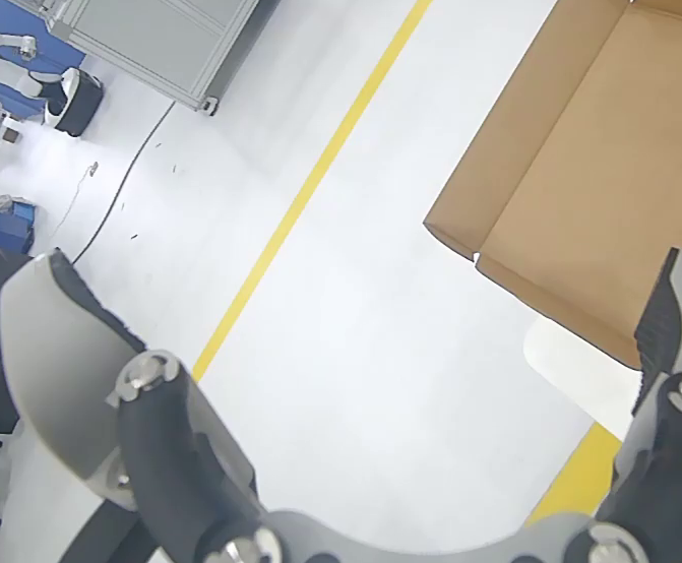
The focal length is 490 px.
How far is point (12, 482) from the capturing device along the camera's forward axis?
287.8 centimetres

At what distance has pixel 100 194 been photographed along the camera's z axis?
335.8 cm

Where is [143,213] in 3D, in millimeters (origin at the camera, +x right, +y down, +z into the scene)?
(-1073, -376, 2826)

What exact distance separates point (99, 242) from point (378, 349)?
2.332 meters

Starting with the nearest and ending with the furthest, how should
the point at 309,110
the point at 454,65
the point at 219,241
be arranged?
the point at 454,65 → the point at 309,110 → the point at 219,241

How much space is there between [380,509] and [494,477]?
344 millimetres

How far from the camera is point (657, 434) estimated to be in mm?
73

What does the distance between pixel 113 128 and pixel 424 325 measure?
312.8 centimetres

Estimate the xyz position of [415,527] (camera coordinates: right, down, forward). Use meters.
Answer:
(0.181, 0.599, 1.214)

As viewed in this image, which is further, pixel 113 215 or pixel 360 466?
pixel 113 215

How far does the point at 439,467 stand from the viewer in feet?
3.960

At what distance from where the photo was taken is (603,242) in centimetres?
39.9

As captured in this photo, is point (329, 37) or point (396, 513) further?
point (329, 37)

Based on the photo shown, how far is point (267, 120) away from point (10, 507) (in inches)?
94.84

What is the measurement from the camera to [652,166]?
1.259 ft

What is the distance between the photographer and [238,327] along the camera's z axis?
1960 millimetres

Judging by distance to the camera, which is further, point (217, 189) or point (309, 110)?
point (217, 189)

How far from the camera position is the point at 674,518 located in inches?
2.48

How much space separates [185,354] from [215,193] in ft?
2.433

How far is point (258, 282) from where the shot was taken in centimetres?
195.4

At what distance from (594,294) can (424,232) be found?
1.050 m

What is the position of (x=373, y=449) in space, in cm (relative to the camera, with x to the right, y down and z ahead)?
(9.0, 45.7, 136.9)

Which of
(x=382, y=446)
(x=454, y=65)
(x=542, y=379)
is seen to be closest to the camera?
(x=542, y=379)
